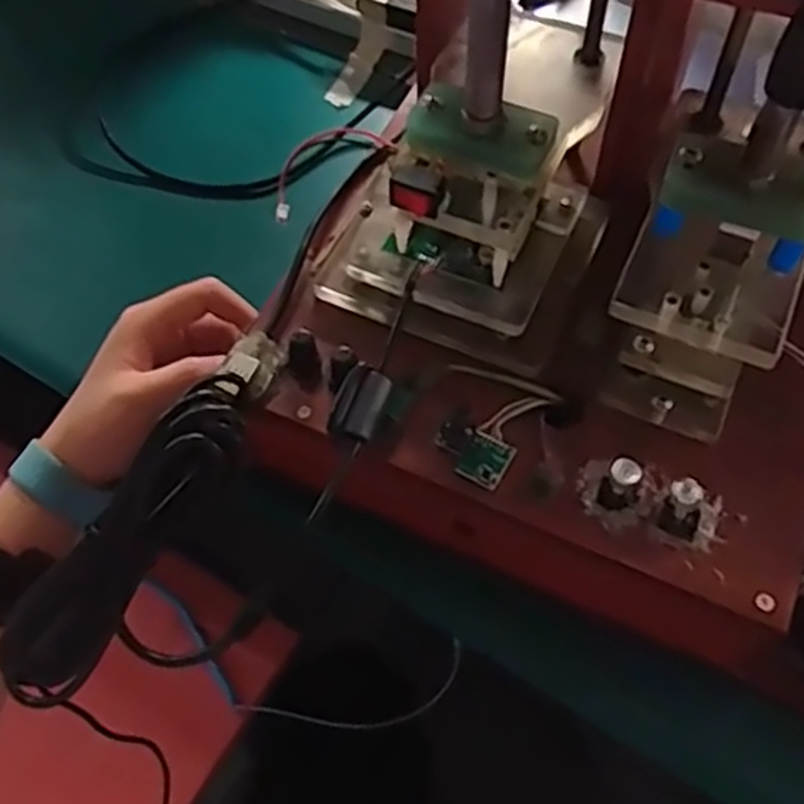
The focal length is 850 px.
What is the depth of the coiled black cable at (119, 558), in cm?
35.6
